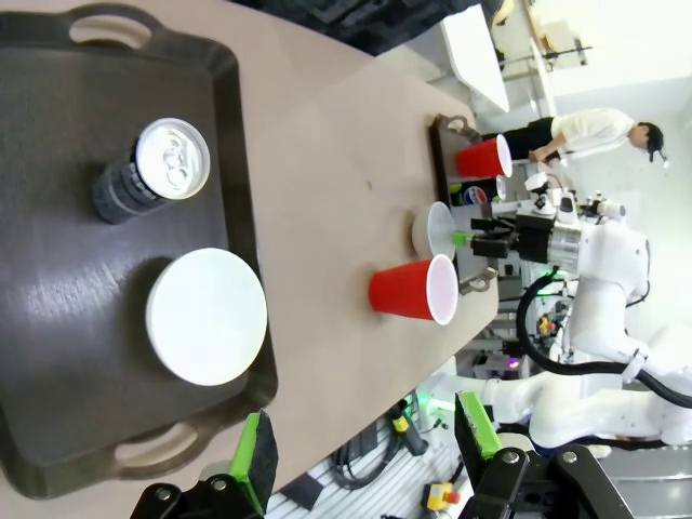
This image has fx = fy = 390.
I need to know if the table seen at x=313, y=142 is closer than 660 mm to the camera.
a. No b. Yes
b. Yes
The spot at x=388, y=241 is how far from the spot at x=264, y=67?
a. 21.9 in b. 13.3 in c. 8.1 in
b. 13.3 in
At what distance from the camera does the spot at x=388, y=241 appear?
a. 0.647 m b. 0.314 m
a. 0.647 m
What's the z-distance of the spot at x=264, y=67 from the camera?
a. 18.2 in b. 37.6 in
a. 18.2 in
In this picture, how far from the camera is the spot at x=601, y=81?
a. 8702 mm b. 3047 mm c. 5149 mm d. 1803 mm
b. 3047 mm
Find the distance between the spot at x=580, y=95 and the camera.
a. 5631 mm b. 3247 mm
b. 3247 mm
